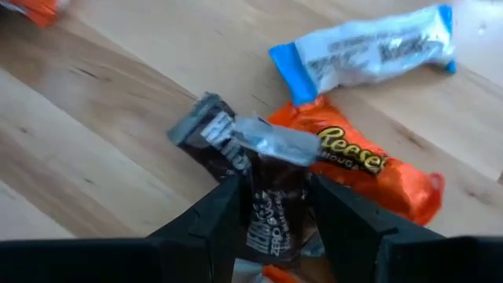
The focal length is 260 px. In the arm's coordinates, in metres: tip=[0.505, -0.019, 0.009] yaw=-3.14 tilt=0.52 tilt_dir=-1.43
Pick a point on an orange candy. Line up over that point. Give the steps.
Orange candy: at (357, 164)
Going straight down, the gripper lands at: (280, 185)
Gap right in the picture ≈ 0.030 m
Gap up in the picture ≈ 0.008 m
Picture right, in the arm's axes = (cos(yaw), sin(yaw)) = (cos(-3.14), sin(-3.14)) = (-1.000, -0.002)
Picture up, in the arm's axes = (-sin(yaw), cos(yaw)) = (0.002, -1.000)
Move = gap right * picture right + gap up * picture up = 0.030 * (-1.000, -0.002) + 0.008 * (0.002, -1.000) = (-0.030, -0.008) m
Goal = tip + move = (0.505, -0.019) + (-0.030, -0.008) = (0.475, -0.027) m
Distance to move = sqrt((-0.030)^2 + (-0.008)^2) = 0.031 m
Lined up to begin with (within 0.02 m)? 0.031 >= 0.02, so no
